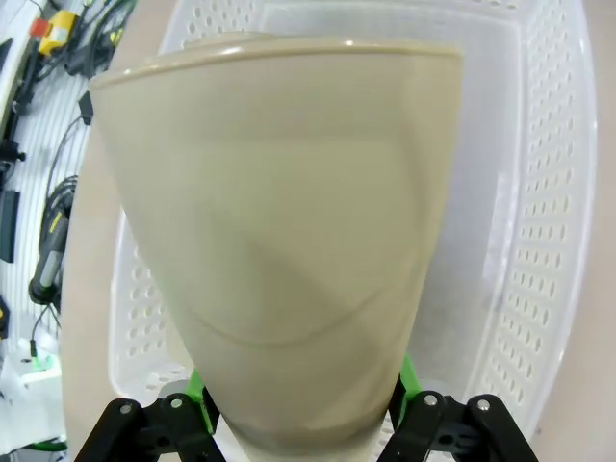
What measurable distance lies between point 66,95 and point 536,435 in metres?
0.783

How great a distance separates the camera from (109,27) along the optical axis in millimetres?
421

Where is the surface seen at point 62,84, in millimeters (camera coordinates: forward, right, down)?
(499, -475, -305)

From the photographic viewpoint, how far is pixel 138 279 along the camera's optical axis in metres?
0.177

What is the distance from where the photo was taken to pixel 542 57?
14.8cm

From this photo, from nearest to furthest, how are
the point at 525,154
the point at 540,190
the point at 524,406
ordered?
the point at 524,406 → the point at 540,190 → the point at 525,154

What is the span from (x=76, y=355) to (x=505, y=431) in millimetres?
353

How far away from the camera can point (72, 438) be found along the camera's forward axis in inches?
11.38

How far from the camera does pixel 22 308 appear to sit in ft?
1.734

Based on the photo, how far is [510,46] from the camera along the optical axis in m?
0.173

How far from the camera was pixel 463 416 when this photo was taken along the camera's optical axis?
0.285 feet

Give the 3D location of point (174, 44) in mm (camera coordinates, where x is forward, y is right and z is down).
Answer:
(159, -74, -108)

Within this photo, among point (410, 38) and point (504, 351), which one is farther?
point (410, 38)

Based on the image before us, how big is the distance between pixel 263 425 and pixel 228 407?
12 mm

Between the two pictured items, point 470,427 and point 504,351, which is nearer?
point 470,427

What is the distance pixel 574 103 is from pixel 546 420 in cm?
18.3

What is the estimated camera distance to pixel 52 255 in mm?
426

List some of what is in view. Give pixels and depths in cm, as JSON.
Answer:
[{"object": "basket floor", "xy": [481, 192], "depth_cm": 18.1}]
